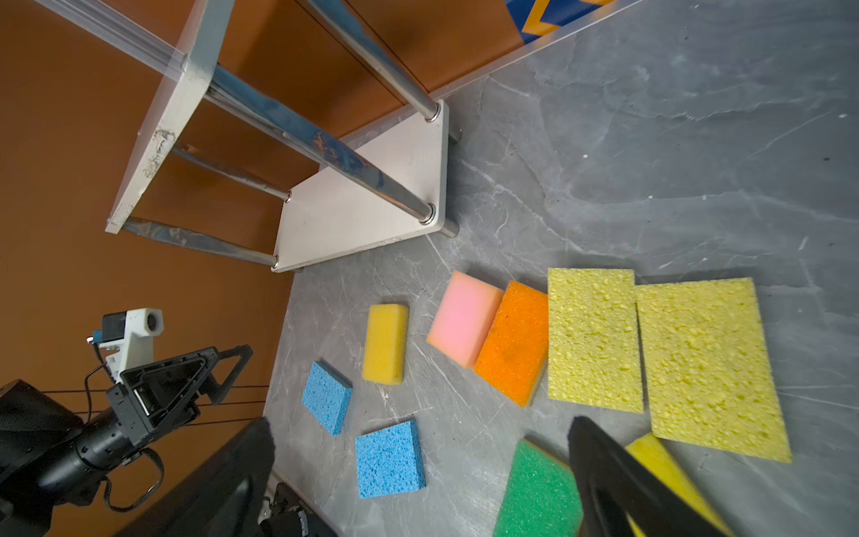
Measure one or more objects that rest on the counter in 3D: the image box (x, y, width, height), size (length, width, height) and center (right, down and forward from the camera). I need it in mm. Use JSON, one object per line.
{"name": "yellow sponge", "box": [362, 304, 47, 81], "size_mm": [107, 69, 28], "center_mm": [-66, 111, 481]}

